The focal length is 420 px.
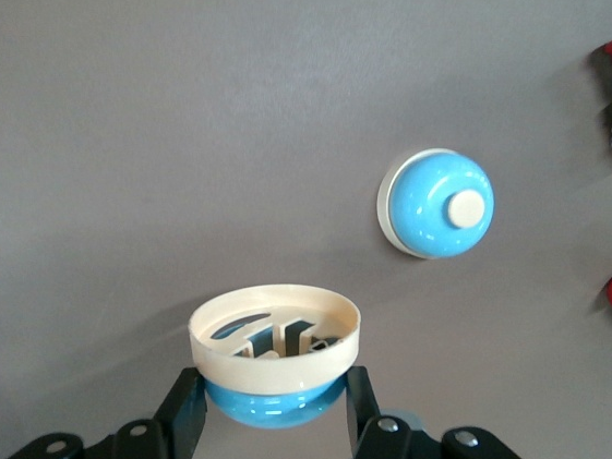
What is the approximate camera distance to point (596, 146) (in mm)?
273

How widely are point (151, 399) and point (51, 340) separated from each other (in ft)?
0.20

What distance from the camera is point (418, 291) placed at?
0.26 metres

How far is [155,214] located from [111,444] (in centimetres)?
13.1

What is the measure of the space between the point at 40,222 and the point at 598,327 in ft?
1.17

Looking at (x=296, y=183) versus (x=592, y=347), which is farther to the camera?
(x=592, y=347)

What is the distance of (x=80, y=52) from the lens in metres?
0.21

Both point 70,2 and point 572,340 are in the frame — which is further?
point 572,340

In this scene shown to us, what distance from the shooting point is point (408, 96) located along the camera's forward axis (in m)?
0.24

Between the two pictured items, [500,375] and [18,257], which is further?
[500,375]

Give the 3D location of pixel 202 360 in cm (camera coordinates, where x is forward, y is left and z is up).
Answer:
(14.1, 3.5, -4.4)

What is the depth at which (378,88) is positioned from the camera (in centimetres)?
23.9

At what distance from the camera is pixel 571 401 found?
0.30 metres

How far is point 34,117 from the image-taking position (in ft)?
0.68

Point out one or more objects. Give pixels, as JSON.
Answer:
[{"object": "blue bell", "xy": [274, 353]}]

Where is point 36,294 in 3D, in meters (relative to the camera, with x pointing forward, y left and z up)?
(0.217, 0.141, -0.034)

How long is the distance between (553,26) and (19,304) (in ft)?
1.13

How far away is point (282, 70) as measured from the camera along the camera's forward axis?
22.7 centimetres
